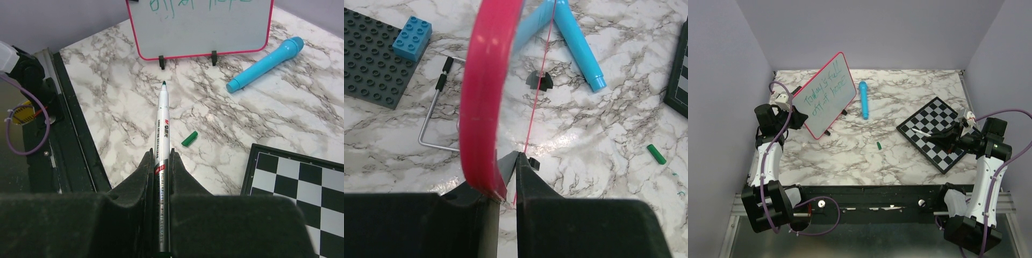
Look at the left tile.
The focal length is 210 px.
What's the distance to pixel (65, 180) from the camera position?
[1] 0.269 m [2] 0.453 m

2

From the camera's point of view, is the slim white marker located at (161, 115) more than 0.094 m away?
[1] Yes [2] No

1

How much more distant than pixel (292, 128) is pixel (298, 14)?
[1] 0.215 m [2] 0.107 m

1

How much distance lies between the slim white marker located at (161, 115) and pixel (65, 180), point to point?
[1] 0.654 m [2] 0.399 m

2

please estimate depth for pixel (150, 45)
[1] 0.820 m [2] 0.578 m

2

